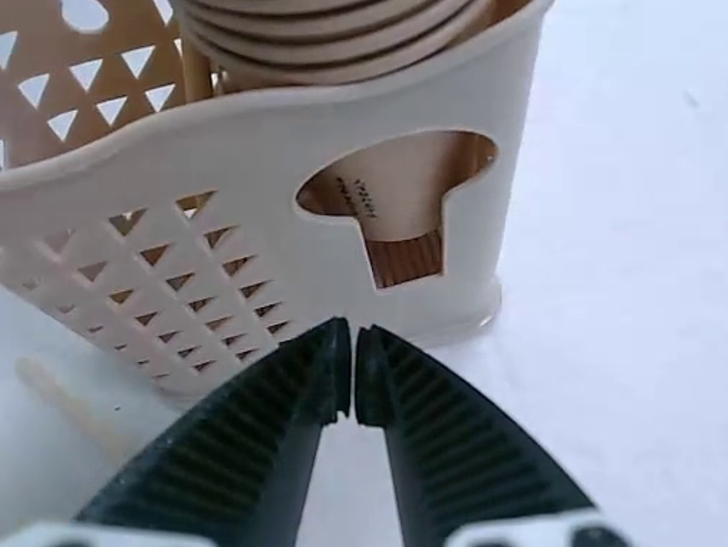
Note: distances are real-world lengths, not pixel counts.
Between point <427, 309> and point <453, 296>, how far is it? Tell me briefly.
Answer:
Just about 11mm.
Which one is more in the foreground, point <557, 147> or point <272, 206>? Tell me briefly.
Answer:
point <272, 206>
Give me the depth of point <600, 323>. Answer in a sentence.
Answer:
It's roughly 260mm from the lens.
